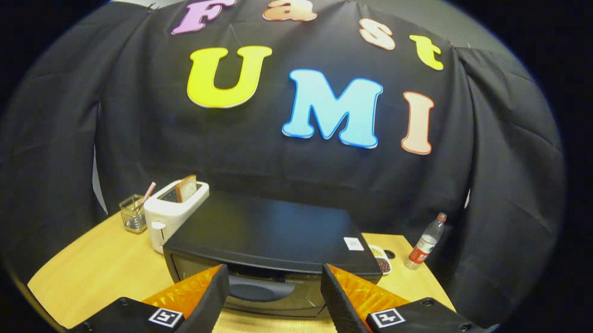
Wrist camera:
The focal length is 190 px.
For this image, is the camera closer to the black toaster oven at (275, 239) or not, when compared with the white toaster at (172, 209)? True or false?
true
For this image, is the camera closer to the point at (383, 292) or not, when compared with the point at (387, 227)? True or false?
true
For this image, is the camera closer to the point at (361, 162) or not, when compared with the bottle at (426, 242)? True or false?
false
